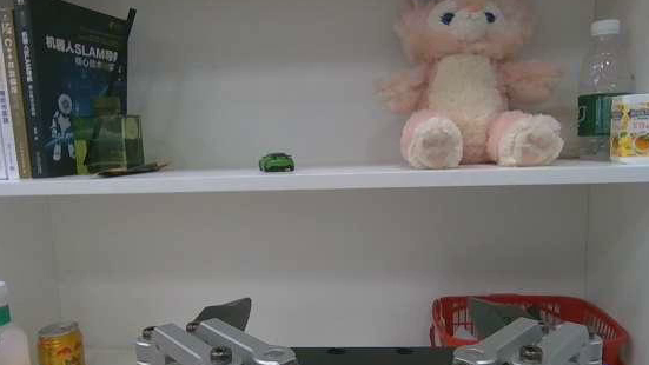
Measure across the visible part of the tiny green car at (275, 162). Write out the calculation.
Physical span ≈ 4.5 cm
Endpoints: (259, 162), (292, 162)
Apparent span = 292 - 259 = 33 px
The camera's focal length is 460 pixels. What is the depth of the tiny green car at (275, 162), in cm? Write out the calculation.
Distance = focal length × physical span / apparent span = 460 × 4.5 / 33 = 62.7 cm
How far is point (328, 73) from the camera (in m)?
0.758
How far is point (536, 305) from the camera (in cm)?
75.5
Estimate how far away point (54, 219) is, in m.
0.858
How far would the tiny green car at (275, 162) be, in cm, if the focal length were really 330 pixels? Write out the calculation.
Distance = focal length × physical span / apparent span = 330 × 4.5 / 33 = 45.0 cm
